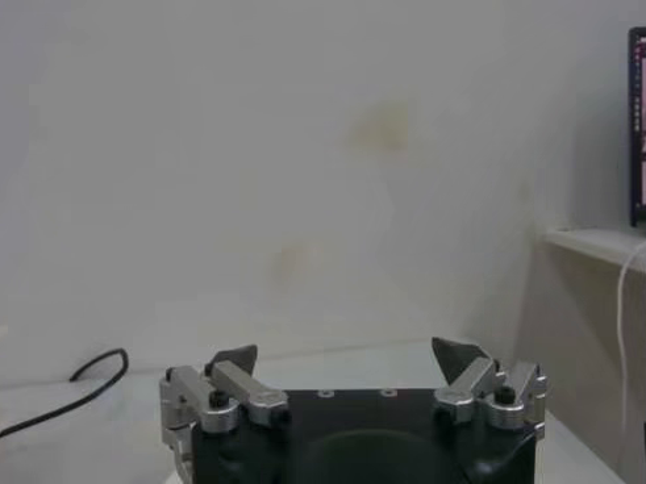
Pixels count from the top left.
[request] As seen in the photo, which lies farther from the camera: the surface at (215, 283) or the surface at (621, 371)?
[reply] The surface at (621, 371).
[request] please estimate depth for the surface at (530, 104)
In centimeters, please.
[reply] 62.8 cm.
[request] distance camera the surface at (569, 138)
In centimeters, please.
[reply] 64.3 cm.
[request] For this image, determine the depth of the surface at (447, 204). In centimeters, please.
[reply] 64.0 cm.
